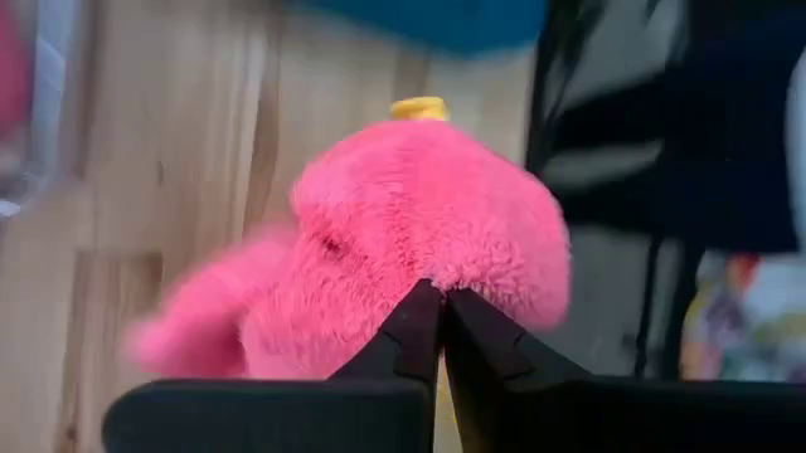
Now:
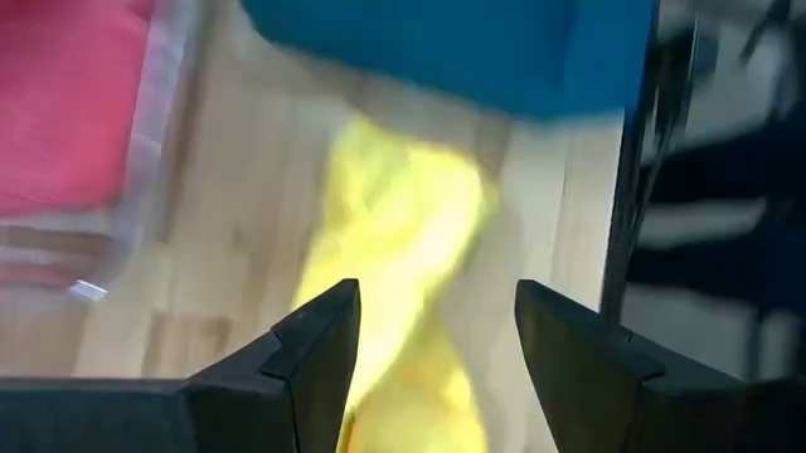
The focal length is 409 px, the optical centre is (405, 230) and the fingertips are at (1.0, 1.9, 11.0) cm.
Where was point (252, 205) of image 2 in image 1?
[172, 142]
